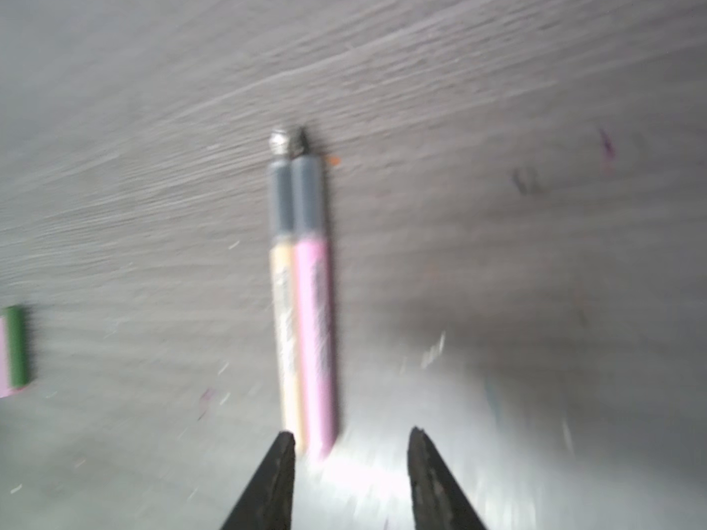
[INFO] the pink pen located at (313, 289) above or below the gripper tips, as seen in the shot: above
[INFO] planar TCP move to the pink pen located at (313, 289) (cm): left 1.5, up 1.9
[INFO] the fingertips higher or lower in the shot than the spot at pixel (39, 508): higher
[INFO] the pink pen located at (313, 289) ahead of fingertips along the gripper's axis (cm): 4.8
